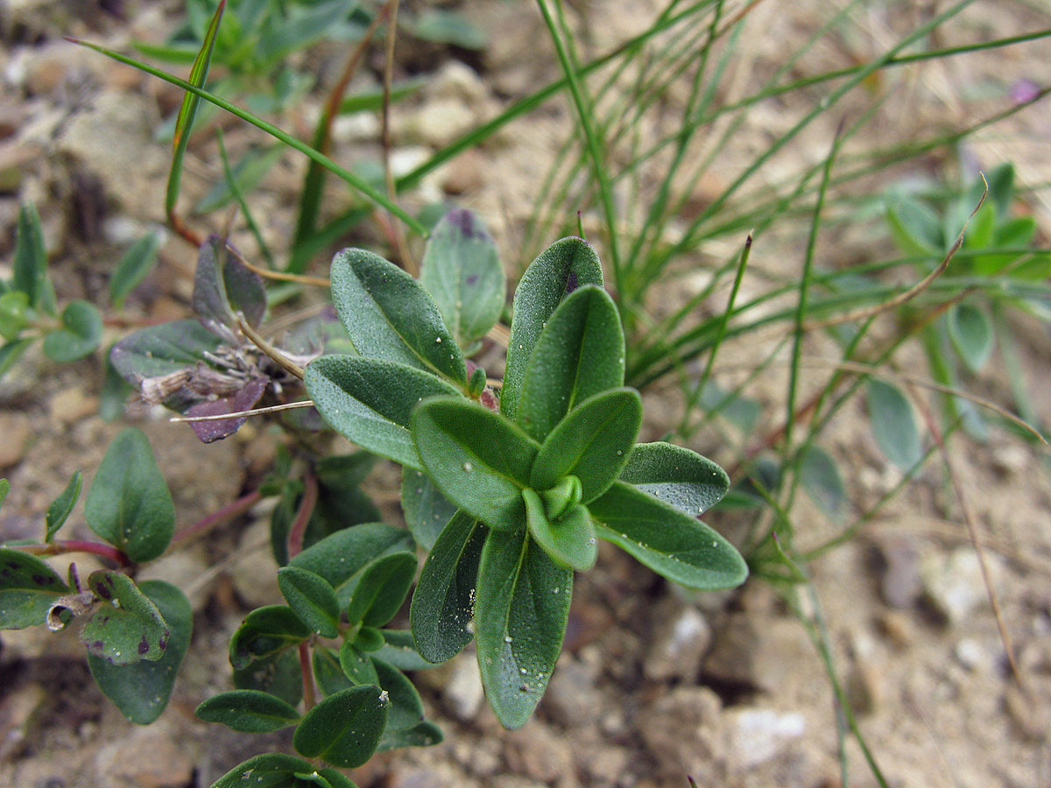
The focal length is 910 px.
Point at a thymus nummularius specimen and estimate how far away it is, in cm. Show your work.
Location: (511, 450)
Edges: (431, 240), (553, 668)
Apparent span = √((553 - 431)² + (668 - 240)²) = 445 px
Real span ≈ 3.0 cm
Distance from the camera = focal length · real span / apparent span = 910 · 3.0 / 445 = 6.1 cm
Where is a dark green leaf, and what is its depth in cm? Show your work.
Location: (519, 623)
Edges: (515, 726), (521, 531)
Apparent span = √((521 - 515)² + (726 - 531)²) = 195 px
Real span ≈ 1.3 cm
Distance from the camera = focal length · real span / apparent span = 910 · 1.3 / 195 = 6.1 cm
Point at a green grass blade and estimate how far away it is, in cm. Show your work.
Location: (272, 131)
Edges: (70, 37), (424, 229)
Apparent span = √((424 - 70)² + (229 - 37)²) = 403 px
Real span ≈ 3.4 cm
Distance from the camera = focal length · real span / apparent span = 910 · 3.4 / 403 = 7.7 cm
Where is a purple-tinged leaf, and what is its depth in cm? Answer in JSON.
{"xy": [226, 406], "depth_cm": 7.2}
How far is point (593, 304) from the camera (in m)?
0.060
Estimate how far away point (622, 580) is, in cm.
10.0
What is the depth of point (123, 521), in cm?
7.4
